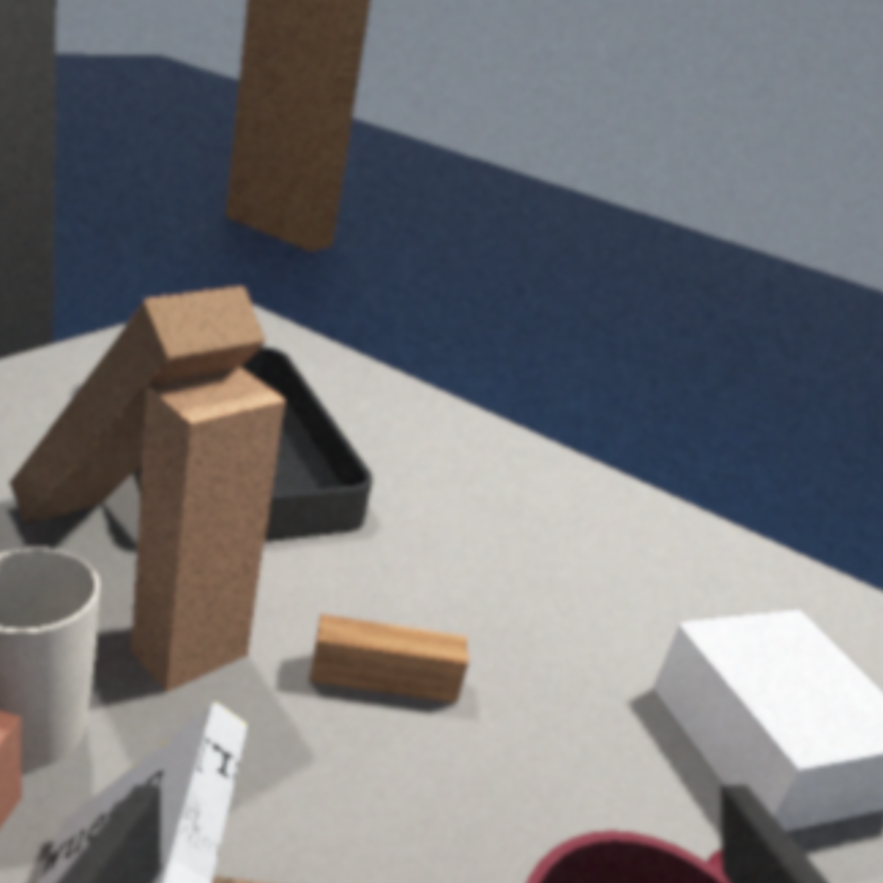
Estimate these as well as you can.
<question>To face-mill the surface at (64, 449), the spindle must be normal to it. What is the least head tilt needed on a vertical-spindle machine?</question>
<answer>89°.</answer>
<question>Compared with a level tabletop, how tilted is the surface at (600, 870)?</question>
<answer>90°.</answer>
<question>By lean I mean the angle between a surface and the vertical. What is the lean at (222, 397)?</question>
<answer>89°.</answer>
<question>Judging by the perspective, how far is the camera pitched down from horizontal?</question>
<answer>28°.</answer>
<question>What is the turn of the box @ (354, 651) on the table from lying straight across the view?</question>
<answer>1°.</answer>
